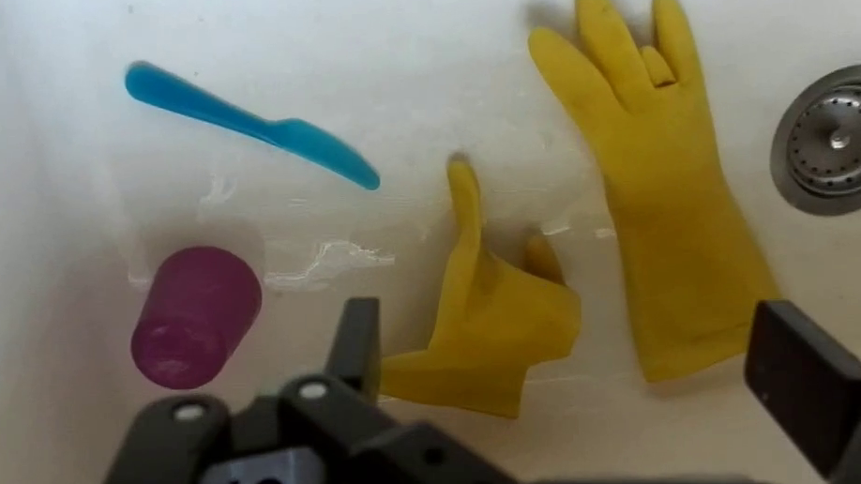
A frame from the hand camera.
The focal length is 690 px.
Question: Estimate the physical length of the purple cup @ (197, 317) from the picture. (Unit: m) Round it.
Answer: 0.10

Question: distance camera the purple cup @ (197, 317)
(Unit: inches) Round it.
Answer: 17

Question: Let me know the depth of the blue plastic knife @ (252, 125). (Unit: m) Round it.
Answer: 0.45

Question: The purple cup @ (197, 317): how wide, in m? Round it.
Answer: 0.06

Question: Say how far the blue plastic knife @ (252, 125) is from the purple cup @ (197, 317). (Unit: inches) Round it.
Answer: 5

